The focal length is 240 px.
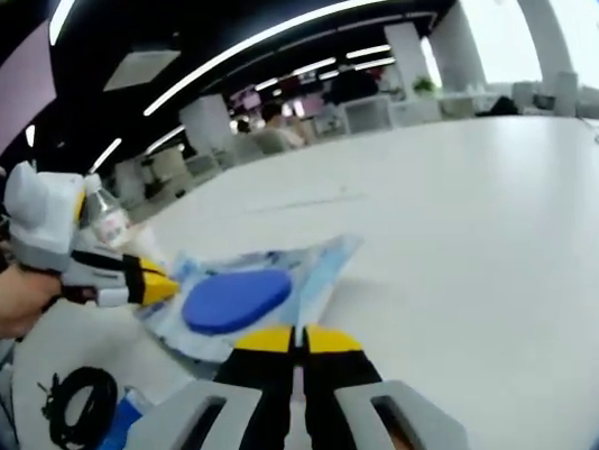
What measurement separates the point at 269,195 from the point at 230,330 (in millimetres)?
358

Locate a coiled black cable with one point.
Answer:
[75, 407]

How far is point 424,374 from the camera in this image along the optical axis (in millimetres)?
95

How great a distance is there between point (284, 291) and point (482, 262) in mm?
154

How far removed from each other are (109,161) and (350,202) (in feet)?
19.757

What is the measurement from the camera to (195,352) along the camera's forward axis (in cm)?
13.1

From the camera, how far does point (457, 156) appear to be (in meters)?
0.354

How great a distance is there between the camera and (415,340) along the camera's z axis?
0.116 metres

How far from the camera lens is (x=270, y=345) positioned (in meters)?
0.088

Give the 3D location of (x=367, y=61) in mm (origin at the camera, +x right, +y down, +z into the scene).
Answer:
(1511, -3590, 4169)

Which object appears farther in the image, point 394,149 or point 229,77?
point 229,77

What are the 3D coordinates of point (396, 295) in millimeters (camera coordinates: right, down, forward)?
(69, 50, 153)

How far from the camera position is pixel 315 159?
661 millimetres

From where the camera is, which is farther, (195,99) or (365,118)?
(195,99)

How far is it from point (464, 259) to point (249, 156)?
2.839m

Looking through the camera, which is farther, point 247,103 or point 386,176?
point 247,103

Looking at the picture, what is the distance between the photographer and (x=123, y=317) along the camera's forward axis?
8.78 inches

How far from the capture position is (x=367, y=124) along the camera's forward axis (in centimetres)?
185.6
